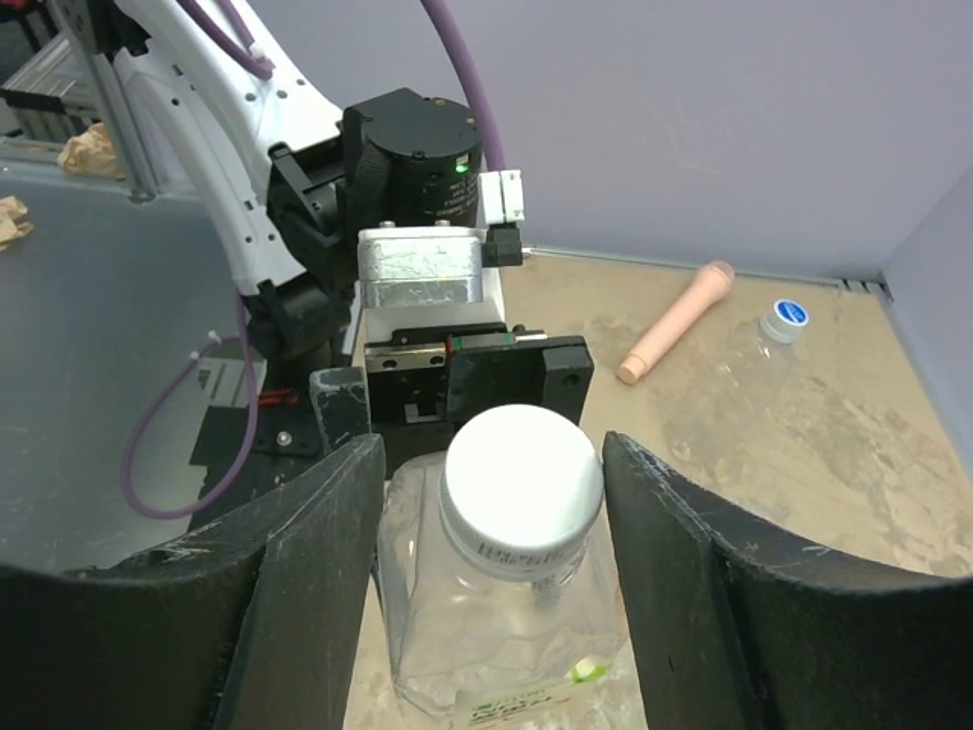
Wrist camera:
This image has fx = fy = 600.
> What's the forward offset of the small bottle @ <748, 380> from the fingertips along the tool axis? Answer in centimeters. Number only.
25.7
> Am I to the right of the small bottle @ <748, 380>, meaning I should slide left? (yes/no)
no
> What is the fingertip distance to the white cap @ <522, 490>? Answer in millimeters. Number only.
16
